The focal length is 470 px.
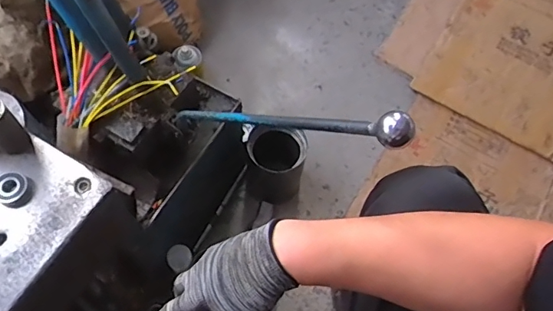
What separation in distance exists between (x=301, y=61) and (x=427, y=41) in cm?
33.1

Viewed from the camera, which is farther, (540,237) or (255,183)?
(255,183)

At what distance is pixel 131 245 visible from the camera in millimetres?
705

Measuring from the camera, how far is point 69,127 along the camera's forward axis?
0.668 meters

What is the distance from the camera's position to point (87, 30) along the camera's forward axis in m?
0.587

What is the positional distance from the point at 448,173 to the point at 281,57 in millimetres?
752

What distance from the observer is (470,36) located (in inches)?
45.00

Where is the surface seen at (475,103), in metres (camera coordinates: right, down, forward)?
(0.478, -0.126, 1.126)

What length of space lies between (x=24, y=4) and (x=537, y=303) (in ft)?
2.447

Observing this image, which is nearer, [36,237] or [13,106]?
[36,237]

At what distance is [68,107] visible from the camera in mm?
676

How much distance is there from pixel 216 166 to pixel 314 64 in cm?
42.2

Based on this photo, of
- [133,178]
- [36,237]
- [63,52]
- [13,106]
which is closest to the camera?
[36,237]

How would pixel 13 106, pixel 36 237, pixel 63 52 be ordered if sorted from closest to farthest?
pixel 36 237, pixel 13 106, pixel 63 52

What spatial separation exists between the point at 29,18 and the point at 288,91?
614mm

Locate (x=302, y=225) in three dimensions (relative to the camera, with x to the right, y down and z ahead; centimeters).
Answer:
(2.5, 6.8, 45.2)

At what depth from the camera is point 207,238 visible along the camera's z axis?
987 mm

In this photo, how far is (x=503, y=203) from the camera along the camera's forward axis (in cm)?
104.1

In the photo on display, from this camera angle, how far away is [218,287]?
441 mm

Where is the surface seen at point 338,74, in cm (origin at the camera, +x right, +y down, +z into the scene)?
(15.9, -20.8, 119.9)

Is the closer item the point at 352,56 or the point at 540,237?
the point at 540,237

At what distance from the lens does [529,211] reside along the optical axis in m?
1.042

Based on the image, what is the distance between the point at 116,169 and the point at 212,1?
0.812m
